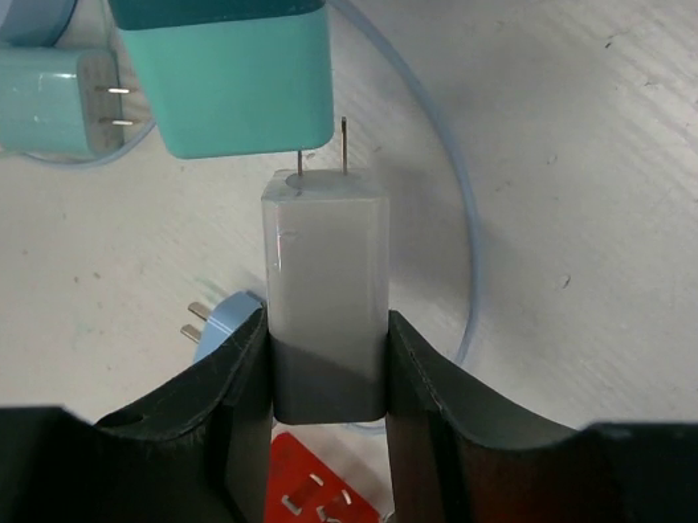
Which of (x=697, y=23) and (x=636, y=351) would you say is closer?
(x=697, y=23)

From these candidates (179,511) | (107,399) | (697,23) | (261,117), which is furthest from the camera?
(107,399)

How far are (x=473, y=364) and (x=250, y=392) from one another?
0.123 m

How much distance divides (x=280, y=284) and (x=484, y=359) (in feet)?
0.342

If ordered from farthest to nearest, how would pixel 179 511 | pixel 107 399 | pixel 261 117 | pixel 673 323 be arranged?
pixel 107 399, pixel 673 323, pixel 261 117, pixel 179 511

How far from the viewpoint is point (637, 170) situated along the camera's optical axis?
0.530ft

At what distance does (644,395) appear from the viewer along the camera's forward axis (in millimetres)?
181

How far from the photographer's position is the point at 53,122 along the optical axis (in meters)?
0.200

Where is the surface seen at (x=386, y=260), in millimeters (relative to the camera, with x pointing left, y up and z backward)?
(-9, 0, -125)

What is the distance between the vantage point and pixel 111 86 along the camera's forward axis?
0.699 feet

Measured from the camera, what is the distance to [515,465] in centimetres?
4.6

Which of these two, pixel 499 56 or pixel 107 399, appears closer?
pixel 499 56

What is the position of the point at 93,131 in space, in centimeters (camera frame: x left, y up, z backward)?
(10.3, 5.2, -20.5)

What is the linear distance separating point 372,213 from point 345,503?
15.5 cm

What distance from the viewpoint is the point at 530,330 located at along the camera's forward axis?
18.8 centimetres

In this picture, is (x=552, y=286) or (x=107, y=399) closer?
(x=552, y=286)

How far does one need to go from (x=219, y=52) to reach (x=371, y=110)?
86mm

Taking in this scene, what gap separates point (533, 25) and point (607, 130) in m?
0.039

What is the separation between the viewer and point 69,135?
0.660ft

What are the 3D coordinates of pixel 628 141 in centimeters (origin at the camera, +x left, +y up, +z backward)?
(-8.5, 3.7, -16.0)

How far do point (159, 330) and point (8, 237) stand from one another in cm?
10.4

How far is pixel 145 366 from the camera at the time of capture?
26.3cm

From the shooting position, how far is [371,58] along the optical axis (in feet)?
0.589
